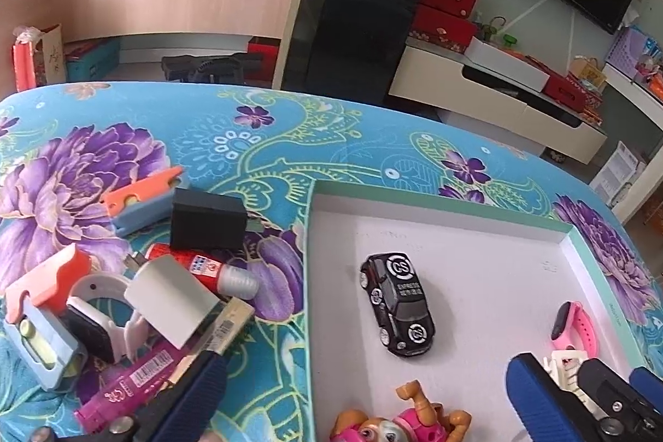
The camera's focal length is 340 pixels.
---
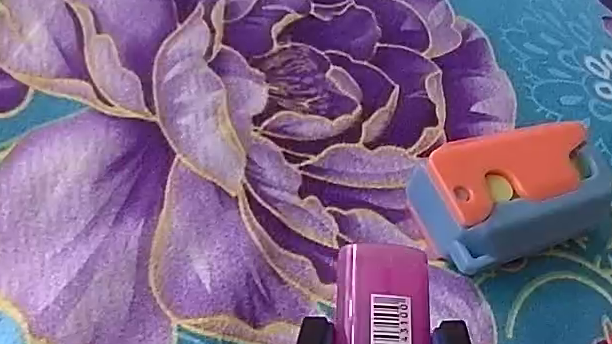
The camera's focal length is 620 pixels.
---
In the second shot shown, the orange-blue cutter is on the right.
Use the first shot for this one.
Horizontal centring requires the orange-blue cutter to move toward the right.
